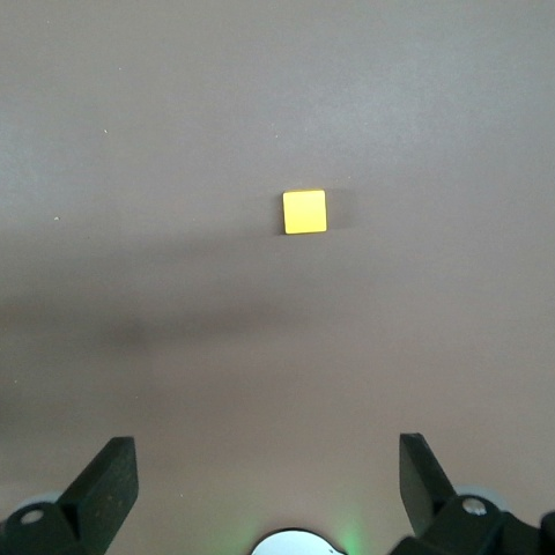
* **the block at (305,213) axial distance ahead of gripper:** 0.41 meters
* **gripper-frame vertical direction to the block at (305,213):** up
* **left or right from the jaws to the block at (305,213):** right
